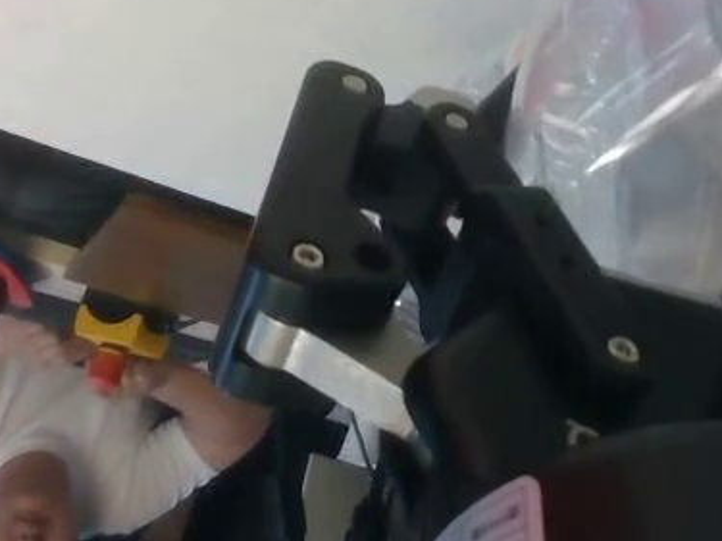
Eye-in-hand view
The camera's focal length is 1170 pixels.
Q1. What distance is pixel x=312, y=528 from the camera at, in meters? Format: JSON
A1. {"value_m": 1.266}

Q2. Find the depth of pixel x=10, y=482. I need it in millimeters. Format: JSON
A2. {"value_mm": 1850}

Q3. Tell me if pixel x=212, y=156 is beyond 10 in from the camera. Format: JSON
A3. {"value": true}

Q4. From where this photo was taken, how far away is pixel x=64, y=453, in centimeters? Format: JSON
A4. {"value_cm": 193.1}

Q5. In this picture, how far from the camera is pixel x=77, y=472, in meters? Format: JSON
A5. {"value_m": 1.941}

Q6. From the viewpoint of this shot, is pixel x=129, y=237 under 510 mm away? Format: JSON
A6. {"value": false}

